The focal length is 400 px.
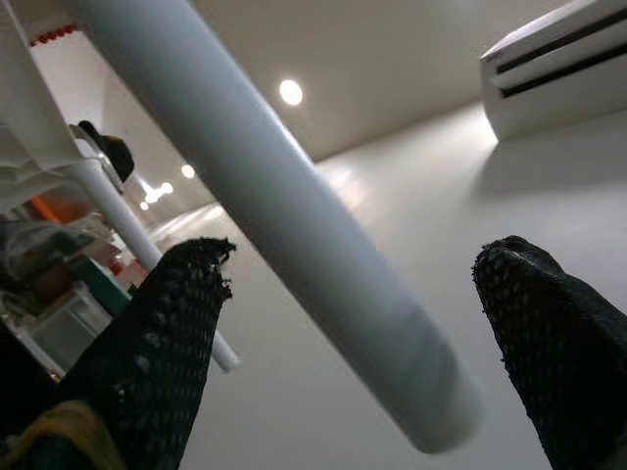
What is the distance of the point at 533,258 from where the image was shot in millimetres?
84

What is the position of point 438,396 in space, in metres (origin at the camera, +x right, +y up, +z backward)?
(0.028, -0.036, -0.088)

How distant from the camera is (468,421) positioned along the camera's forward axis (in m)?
0.091

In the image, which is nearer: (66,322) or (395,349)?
(395,349)

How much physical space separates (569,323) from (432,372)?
1.17 inches

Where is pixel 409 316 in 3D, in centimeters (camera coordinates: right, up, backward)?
(2.2, -1.9, -8.9)

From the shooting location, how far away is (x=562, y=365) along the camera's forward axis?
2.63 inches

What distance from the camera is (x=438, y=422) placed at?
3.55 inches

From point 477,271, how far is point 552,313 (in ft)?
0.086

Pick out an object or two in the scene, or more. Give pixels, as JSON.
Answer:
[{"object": "white table leg", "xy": [285, 225]}]

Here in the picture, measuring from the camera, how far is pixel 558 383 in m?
0.067

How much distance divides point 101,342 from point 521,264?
0.080m

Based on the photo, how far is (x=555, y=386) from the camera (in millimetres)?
68

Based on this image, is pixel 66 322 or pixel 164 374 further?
pixel 66 322

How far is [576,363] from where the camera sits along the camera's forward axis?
0.064m

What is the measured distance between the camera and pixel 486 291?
0.305ft

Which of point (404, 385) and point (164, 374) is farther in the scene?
point (404, 385)
